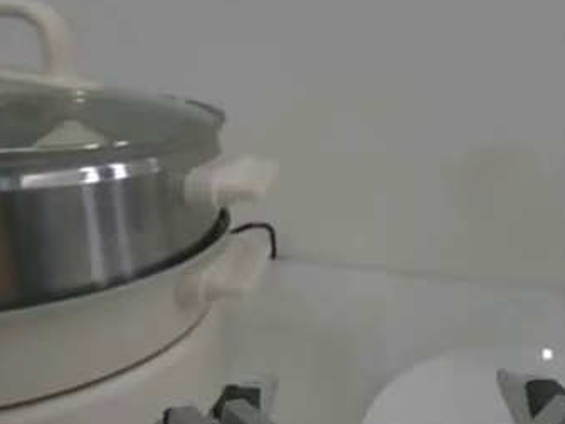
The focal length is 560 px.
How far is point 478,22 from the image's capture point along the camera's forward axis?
0.590 meters

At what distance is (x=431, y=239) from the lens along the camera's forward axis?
0.670m

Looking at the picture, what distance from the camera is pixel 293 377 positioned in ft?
1.562

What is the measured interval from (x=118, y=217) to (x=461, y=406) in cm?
29.3

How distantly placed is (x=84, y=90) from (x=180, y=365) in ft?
0.599

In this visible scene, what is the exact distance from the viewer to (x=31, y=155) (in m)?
0.268

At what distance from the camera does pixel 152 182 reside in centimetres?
31.1

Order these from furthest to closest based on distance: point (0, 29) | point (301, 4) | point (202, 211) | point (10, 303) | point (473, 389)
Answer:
point (0, 29) → point (301, 4) → point (473, 389) → point (202, 211) → point (10, 303)

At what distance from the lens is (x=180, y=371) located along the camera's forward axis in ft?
1.185

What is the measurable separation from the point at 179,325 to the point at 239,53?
0.412m

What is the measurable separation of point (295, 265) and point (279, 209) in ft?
0.237

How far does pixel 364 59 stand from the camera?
63.2 cm

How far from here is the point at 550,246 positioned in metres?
0.639

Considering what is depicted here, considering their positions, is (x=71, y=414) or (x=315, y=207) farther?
(x=315, y=207)

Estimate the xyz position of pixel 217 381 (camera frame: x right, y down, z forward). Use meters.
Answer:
(-0.048, 0.127, 0.418)

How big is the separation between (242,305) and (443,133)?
29.8 cm

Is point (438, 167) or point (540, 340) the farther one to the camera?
point (438, 167)

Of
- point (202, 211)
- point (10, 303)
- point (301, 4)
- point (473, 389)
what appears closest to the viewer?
point (10, 303)

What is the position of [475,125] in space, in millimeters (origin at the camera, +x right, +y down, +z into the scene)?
(221, -100, 621)

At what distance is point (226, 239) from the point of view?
390 millimetres

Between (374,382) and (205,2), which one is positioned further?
(205,2)

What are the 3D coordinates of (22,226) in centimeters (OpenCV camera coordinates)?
(-11.6, 0.7, 27.1)

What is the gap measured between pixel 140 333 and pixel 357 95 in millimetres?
412
